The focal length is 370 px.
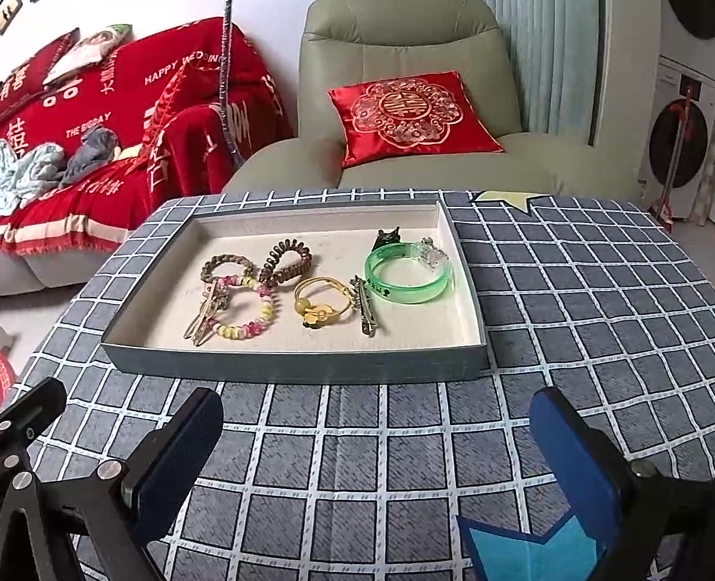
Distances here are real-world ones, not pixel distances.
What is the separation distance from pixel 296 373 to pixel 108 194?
1072mm

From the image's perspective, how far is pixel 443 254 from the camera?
34.1 centimetres

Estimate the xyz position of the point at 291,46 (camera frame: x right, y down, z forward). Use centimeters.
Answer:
(-31.8, -111.8, 138.9)

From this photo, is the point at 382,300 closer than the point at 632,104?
Yes

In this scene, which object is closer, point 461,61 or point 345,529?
point 345,529

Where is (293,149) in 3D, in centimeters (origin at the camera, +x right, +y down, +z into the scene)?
(-16.4, -35.4, 86.1)

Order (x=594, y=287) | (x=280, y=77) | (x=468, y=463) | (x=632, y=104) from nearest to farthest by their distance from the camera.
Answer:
(x=468, y=463) → (x=594, y=287) → (x=632, y=104) → (x=280, y=77)

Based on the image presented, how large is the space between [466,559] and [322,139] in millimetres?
1095

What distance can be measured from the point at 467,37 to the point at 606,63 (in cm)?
50.2

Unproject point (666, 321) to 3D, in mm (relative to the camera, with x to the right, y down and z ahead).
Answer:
(288, 30, 250)

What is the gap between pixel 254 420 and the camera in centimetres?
22.3

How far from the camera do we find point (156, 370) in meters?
0.247

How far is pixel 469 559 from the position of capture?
5.64 inches

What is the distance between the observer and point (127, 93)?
1212 mm

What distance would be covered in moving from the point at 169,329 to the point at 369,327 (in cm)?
17.7

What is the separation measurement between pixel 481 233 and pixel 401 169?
17.17 inches

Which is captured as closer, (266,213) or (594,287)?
(594,287)

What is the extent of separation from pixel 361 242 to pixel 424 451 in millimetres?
233

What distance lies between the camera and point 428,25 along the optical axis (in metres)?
1.009

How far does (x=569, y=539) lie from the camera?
0.456 feet

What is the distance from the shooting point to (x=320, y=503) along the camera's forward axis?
0.580 feet

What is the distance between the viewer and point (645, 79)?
79.2 centimetres

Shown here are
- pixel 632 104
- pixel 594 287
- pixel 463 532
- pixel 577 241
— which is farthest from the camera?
pixel 632 104
